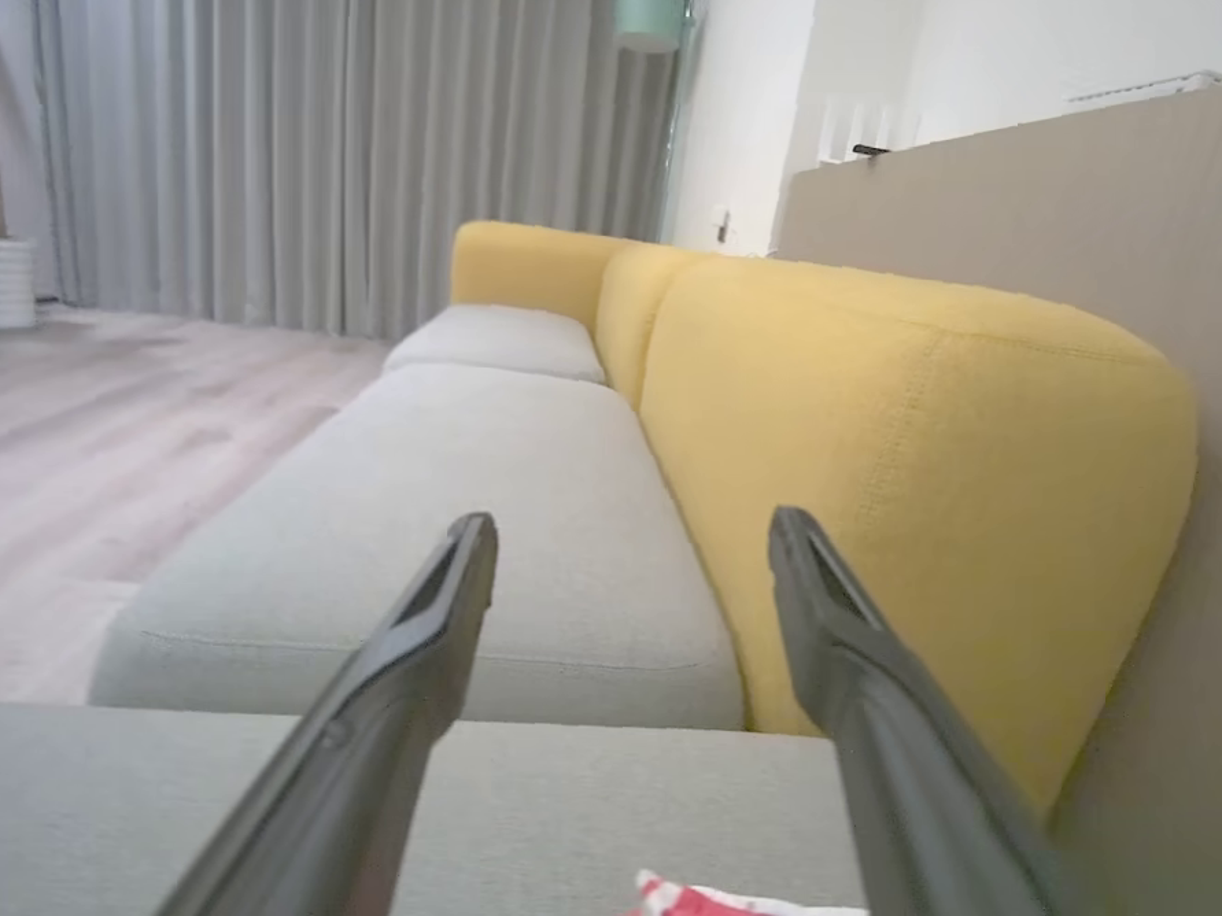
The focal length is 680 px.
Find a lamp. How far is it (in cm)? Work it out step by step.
Location: (650, 2)
Edge pixels: (615, 15), (685, 15)
Span in the image = 685 − 615 = 70 px
Physical span ≈ 28.3 cm
Depth = focal length × physical span / span in the image = 680 × 28.3 / 70 = 274.9 cm
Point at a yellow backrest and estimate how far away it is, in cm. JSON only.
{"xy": [967, 420], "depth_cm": 50.2}
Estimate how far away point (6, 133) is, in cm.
270.5
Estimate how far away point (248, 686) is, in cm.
53.5
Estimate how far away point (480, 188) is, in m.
3.286
